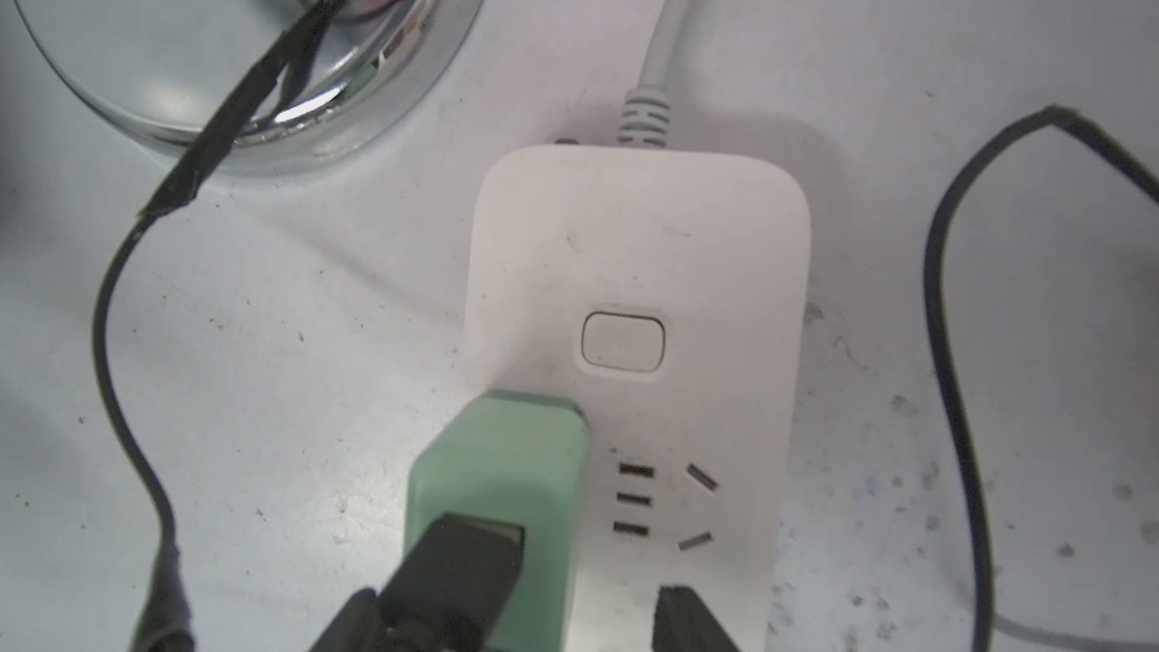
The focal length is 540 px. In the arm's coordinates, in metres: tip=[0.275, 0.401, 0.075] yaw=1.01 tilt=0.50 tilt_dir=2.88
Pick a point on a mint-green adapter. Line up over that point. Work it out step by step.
Mint-green adapter: at (491, 462)
Where the gripper would land: (534, 617)
Error right in the picture ≈ -0.006 m
Error up in the picture ≈ 0.028 m
Picture right, in the arm's axes = (cos(yaw), sin(yaw)) = (cos(1.01), sin(1.01)) = (0.532, 0.847)
Picture up, in the arm's axes = (-sin(yaw), cos(yaw)) = (-0.847, 0.532)
Move = error right × picture right + error up × picture up = -0.006 × (0.532, 0.847) + 0.028 × (-0.847, 0.532) = (-0.027, 0.010) m
Target = tip + move = (0.275, 0.401) + (-0.027, 0.010) = (0.248, 0.411) m
Length of the move = √((-0.027)² + 0.010²) = 0.029 m
Lined up before moving (within 0.02 m)? 0.029 ≥ 0.02, so no
